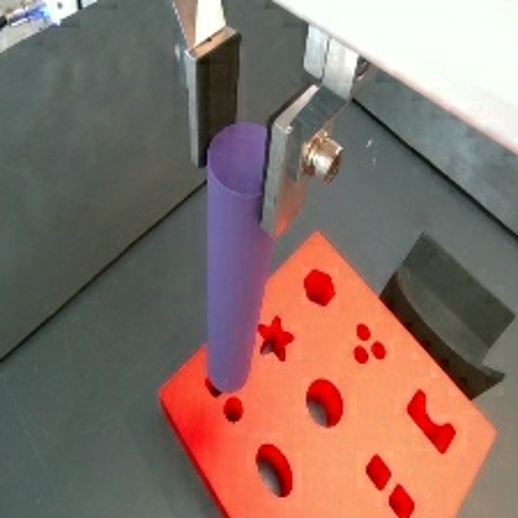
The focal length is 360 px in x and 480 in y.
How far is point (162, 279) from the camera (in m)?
0.440
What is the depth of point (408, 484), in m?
0.309
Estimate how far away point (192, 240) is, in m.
0.466
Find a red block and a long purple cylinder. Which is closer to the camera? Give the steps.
Red block: pixel (360, 427), depth ≈ 32.8 cm
Long purple cylinder: pixel (231, 265), depth ≈ 17.7 cm
Depths: 17.7 < 32.8
Closer to the camera: long purple cylinder
